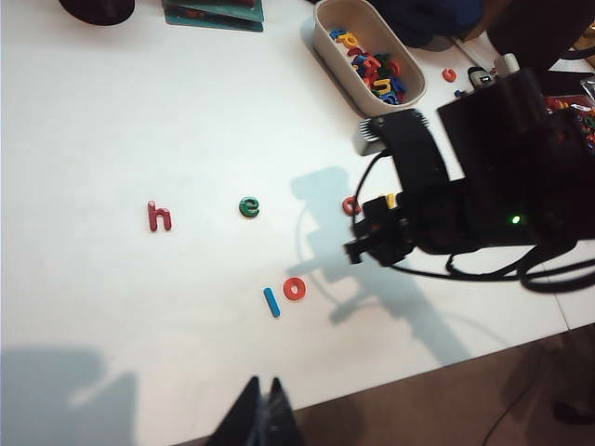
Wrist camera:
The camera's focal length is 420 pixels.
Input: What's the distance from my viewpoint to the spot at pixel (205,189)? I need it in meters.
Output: It's about 0.469 m away.
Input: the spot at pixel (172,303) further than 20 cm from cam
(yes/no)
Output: Yes
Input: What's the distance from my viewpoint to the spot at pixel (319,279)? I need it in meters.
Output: 0.477 m.
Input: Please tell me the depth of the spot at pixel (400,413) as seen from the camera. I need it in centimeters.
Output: Maybe 116.2 cm.
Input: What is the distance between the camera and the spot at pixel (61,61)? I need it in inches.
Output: About 18.3 in from the camera.
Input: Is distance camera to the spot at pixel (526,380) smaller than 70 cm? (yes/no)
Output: No
